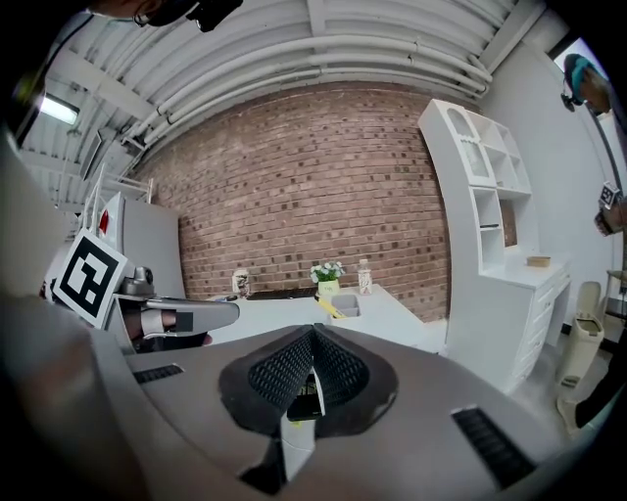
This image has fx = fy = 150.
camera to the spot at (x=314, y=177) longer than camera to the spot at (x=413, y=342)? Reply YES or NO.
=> YES
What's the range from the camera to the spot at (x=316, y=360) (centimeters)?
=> 9.5
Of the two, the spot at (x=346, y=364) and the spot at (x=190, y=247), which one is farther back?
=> spot at (x=190, y=247)
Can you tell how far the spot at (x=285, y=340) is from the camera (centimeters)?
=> 8.0
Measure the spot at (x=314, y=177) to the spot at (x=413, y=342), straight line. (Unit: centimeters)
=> 99.1
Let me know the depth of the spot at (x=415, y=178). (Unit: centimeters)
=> 85.4
